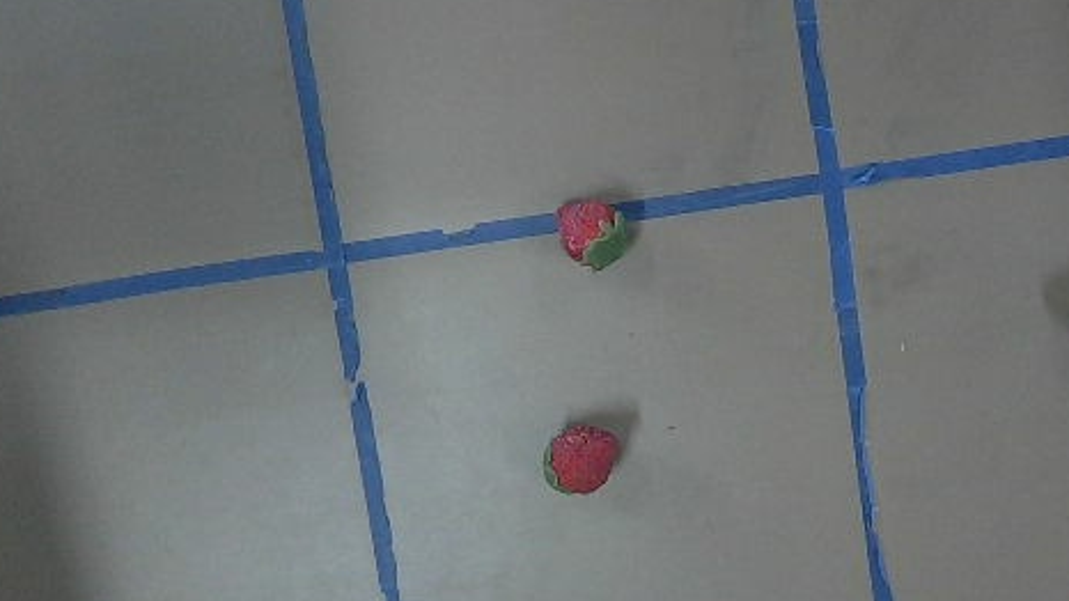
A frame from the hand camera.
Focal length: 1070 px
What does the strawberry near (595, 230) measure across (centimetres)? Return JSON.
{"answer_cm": 2.9}
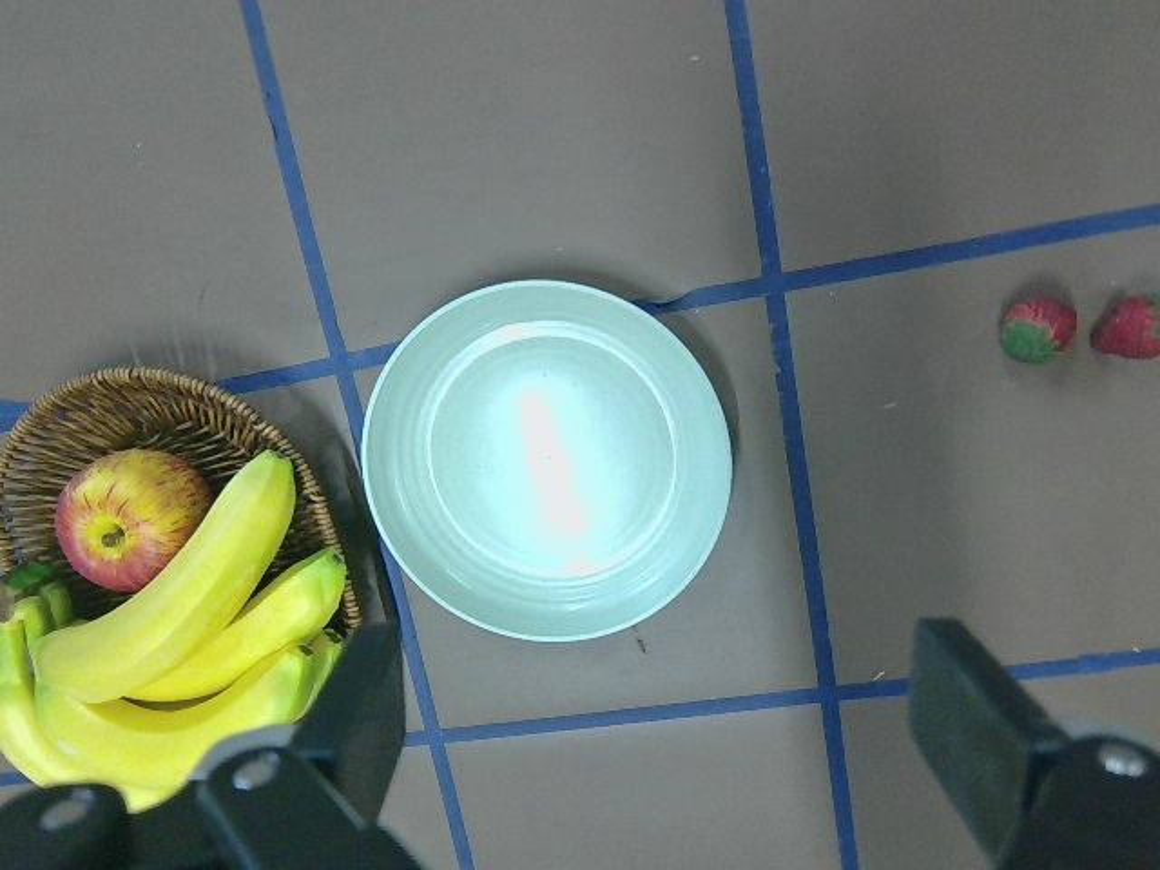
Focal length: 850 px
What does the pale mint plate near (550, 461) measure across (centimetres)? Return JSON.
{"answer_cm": 19.6}
